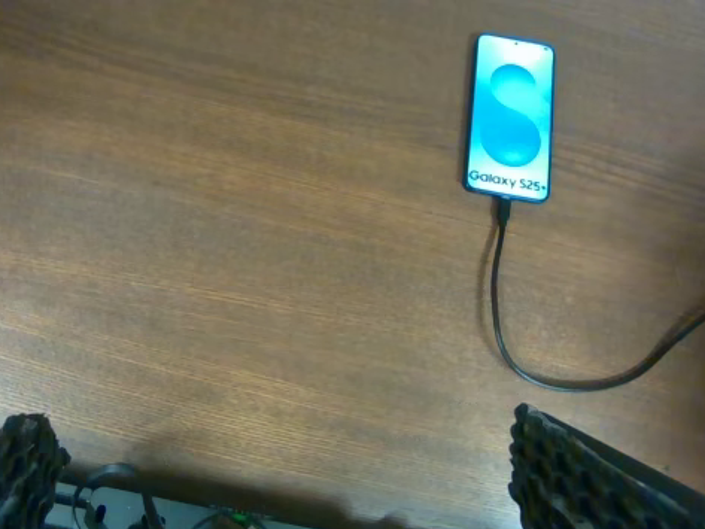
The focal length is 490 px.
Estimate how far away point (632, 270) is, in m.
0.416
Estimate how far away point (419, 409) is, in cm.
37.5
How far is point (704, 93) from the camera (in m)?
0.461
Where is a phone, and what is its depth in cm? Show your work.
Location: (513, 84)
Edge pixels: (469, 115), (552, 121)
Span in the image = √((552 − 469)² + (121 − 115)²) = 83 px
Real span ≈ 7.6 cm
Distance from the camera = focal length × real span ÷ span in the image = 490 × 7.6 ÷ 83 = 44.9 cm
